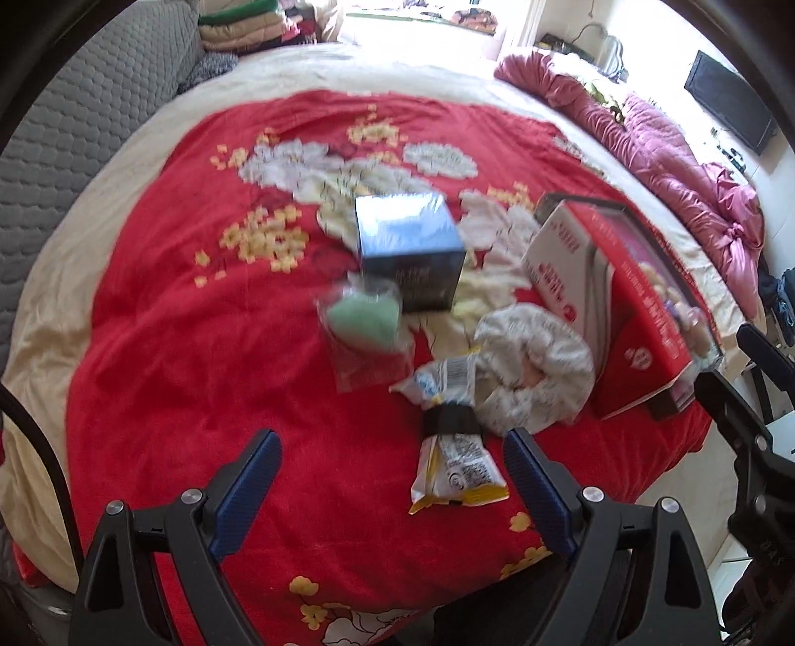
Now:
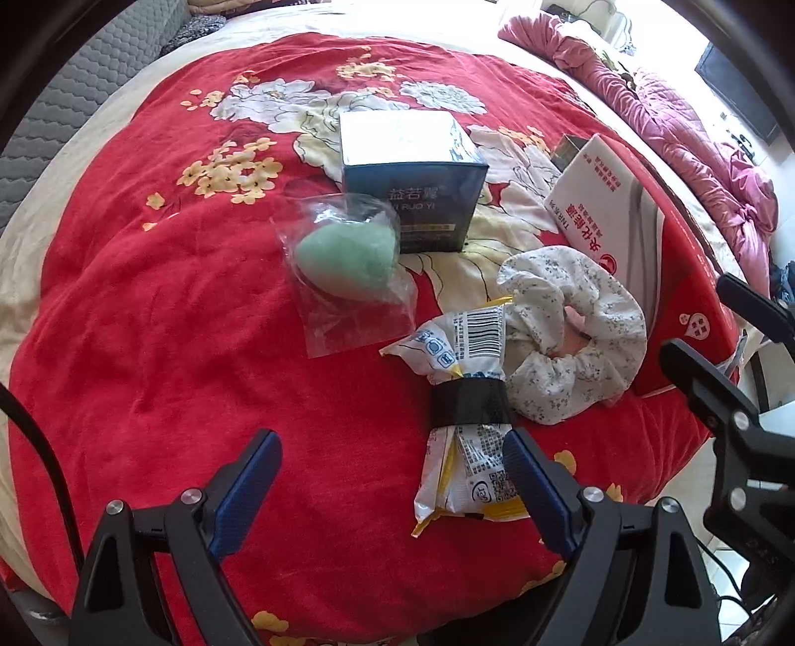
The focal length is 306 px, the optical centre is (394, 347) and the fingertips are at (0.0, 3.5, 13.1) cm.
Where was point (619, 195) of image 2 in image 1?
[577, 256]
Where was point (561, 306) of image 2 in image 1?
[519, 352]
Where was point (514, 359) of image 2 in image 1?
[485, 391]
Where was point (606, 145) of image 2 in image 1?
[570, 211]
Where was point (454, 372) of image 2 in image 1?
[436, 400]
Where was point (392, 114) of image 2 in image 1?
[396, 202]
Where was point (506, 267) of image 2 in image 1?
[481, 323]
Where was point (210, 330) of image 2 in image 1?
[263, 370]
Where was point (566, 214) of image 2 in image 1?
[537, 271]
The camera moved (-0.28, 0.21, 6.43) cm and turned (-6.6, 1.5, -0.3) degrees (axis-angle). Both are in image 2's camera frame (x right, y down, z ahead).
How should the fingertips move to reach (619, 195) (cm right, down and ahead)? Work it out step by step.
Match in image 1: (577, 256)
Lens distortion: too large to triangulate
Estimated depth: about 14.5 cm
Right of the camera: about 15.2 cm
Down from the camera: about -10.3 cm
Offset = (right, down, depth) - fingertips = (15.2, -10.3, 14.5) - (0.0, 3.5, 13.1) = (15.2, -13.8, 1.4) cm
Between the fingers? no
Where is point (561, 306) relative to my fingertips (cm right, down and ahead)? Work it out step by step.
Match in image 1: (519, 352)
Lens distortion: too large to triangulate
Estimated depth: about 13.8 cm
Right of the camera: about 8.5 cm
Down from the camera: about -2.1 cm
Offset = (right, down, depth) - fingertips = (8.5, -2.1, 13.8) - (0.0, 3.5, 13.1) = (8.5, -5.6, 0.7) cm
Between the fingers? no
